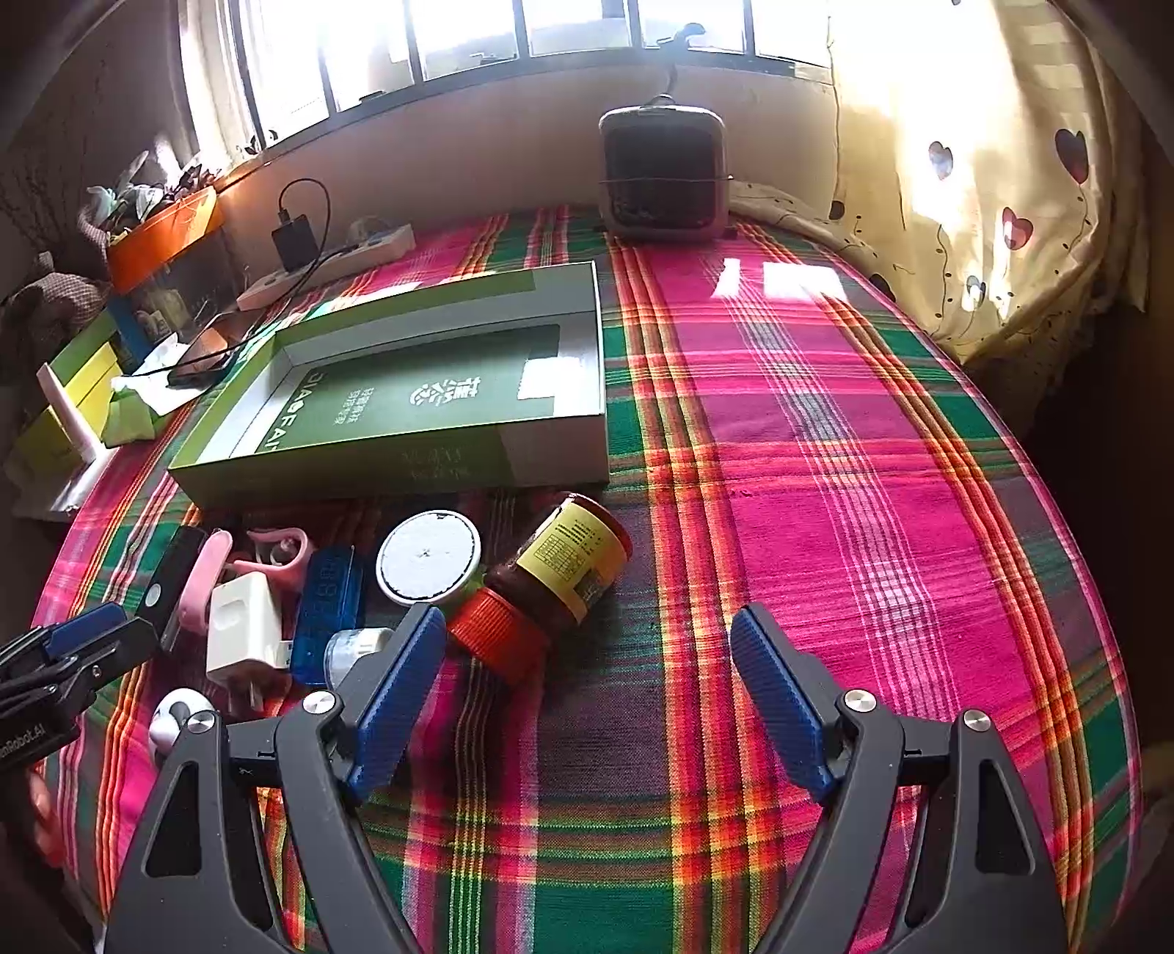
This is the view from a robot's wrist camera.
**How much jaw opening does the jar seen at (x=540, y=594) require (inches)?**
roughly 1.1 inches

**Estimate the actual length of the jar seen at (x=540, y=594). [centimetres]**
roughly 5.8 centimetres

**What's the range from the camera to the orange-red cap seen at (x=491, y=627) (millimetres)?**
roughly 120 millimetres

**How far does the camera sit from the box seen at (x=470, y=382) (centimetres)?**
roughly 23.6 centimetres

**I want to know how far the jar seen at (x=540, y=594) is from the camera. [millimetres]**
roughly 122 millimetres

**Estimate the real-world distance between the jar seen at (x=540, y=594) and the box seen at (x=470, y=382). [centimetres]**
roughly 15.3 centimetres

